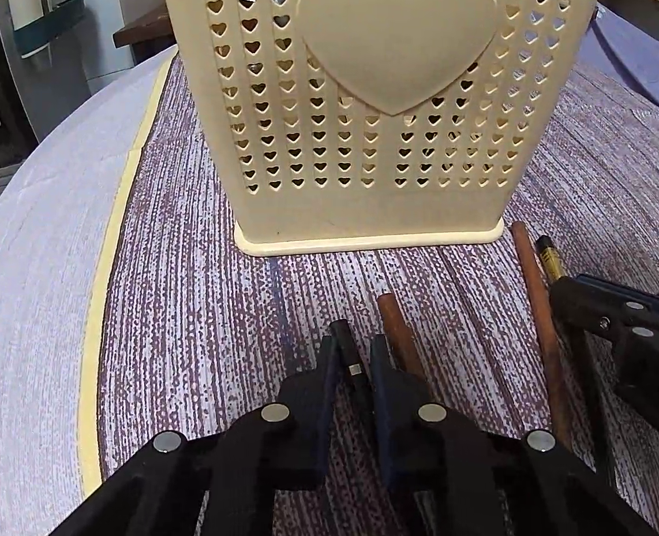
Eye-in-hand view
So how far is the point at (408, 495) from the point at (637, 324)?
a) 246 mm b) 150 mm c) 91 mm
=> c
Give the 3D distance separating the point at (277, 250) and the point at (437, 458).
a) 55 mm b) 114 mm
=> b
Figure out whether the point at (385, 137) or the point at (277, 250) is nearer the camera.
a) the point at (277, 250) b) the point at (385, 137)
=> b
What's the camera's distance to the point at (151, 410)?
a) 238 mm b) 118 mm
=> b
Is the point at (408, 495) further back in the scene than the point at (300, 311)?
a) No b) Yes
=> a
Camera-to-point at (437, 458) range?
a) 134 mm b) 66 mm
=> b
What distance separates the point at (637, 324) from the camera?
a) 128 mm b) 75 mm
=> b
